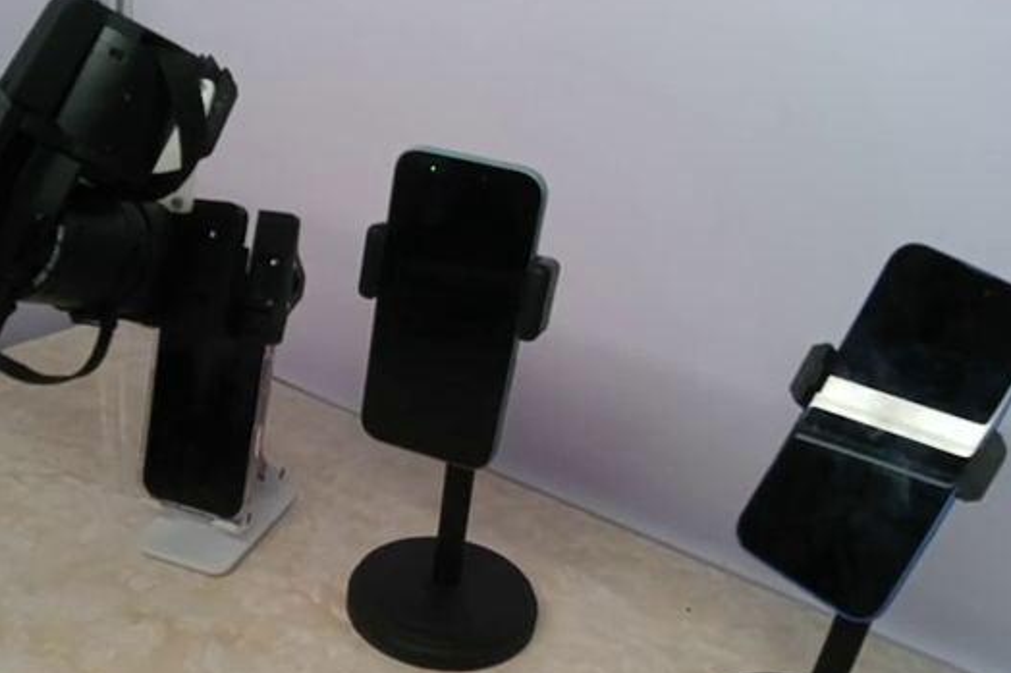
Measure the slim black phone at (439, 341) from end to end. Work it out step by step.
True span: about 14.3 cm
Endpoints: (418, 451), (475, 159)
Span in pixels = sqrt((475 - 418)^2 + (451 - 159)^2) = 298 px
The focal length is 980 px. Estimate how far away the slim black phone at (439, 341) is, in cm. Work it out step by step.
Distance from the camera = focal length * true span / span in pixels = 980 * 14.3 / 298 = 47.0 cm
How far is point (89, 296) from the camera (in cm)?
40.6
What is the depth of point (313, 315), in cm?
83.2
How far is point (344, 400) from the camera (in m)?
0.844
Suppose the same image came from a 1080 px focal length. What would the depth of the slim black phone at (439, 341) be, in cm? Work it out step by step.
Distance from the camera = focal length * true span / span in pixels = 1080 * 14.3 / 298 = 51.8 cm
